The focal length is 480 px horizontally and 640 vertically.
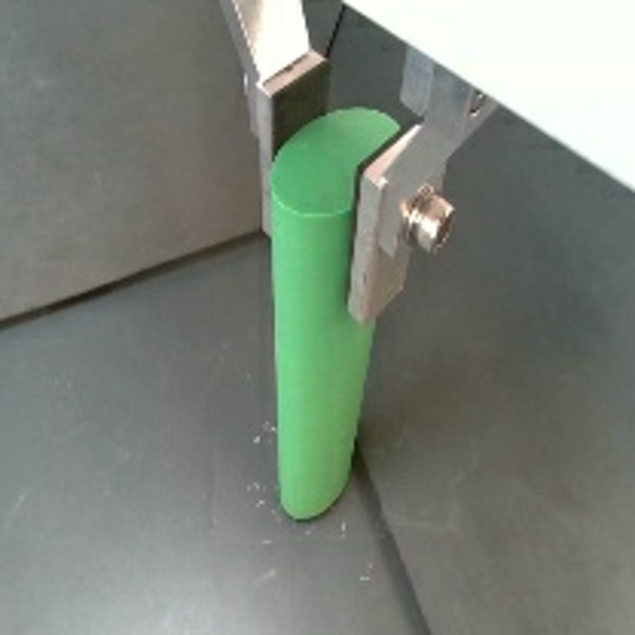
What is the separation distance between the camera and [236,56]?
0.304 meters

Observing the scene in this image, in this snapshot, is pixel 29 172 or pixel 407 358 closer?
pixel 407 358

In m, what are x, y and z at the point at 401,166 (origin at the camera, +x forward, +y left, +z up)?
(0.112, -0.019, 0.026)

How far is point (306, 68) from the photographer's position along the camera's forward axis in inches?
5.46

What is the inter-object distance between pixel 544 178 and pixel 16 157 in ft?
0.929

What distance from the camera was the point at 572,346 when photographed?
0.200m

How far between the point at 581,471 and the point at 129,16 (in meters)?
0.295

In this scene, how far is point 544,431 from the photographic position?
0.656 ft

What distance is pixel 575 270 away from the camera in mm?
205

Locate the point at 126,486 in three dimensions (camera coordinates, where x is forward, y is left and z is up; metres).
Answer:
(0.248, 0.102, -0.068)

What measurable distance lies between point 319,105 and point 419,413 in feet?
0.432

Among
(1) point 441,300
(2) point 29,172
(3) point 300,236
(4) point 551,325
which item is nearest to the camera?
(3) point 300,236

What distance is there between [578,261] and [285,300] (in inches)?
5.15

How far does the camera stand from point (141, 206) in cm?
29.9

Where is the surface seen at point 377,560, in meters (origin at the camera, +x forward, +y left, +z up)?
(0.238, -0.030, -0.092)

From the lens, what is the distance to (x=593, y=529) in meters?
0.183

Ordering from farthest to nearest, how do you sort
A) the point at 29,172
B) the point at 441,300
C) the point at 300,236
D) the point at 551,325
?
the point at 29,172
the point at 441,300
the point at 551,325
the point at 300,236

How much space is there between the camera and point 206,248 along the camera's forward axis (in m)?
0.325

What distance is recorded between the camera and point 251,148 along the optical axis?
12.41 inches

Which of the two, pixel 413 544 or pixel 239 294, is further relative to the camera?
pixel 239 294

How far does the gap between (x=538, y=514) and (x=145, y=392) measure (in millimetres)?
209

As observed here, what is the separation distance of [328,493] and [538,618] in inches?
3.83

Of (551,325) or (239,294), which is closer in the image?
(551,325)
